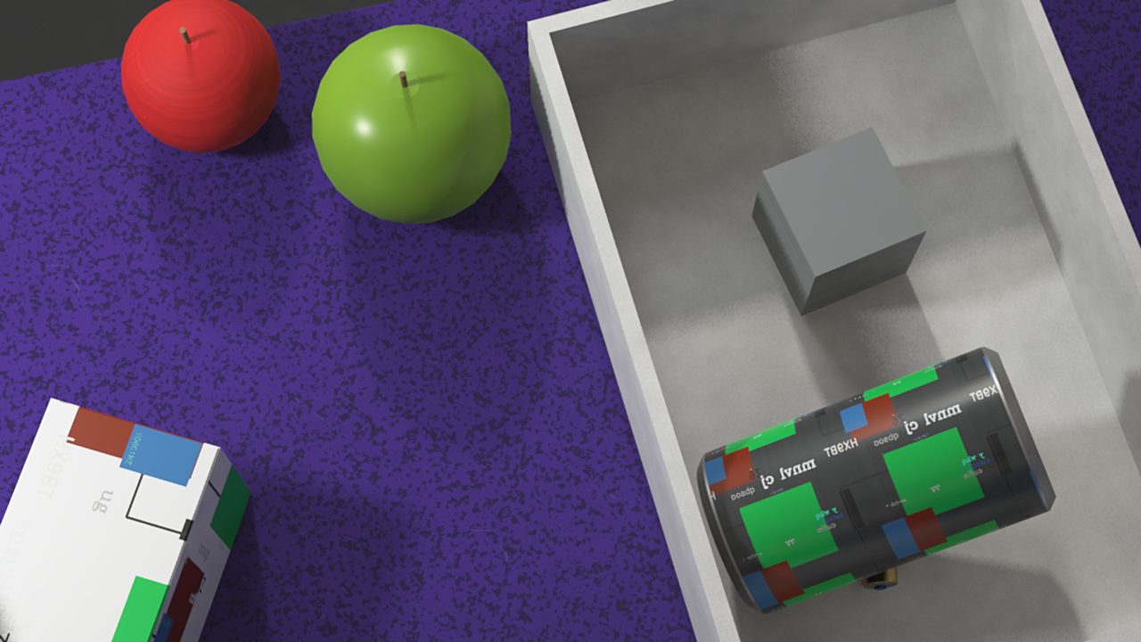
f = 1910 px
Give me the range from the camera to the can @ (873,481). Use meters. Roughly is fine.
0.70 m
So how far away from us is the spot at pixel (364,4) in this picture (meters)? Roughly is fine.
1.84 m
What distance is there between the spot at pixel (447,198) and the cube @ (837,221) (meters)? Roughly is fine.
0.16 m
The cube @ (837,221) is how far from the camera (meters)? Roughly is fine.
0.76 m
